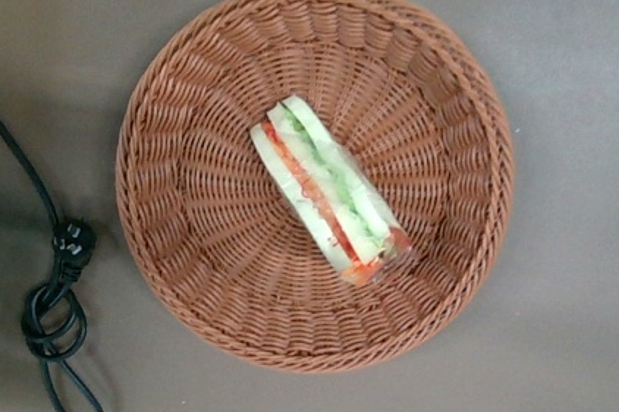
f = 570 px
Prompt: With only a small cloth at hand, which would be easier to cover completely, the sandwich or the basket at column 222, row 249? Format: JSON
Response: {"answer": "the sandwich"}

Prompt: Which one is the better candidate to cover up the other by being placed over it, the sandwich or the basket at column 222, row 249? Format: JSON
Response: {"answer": "the basket"}

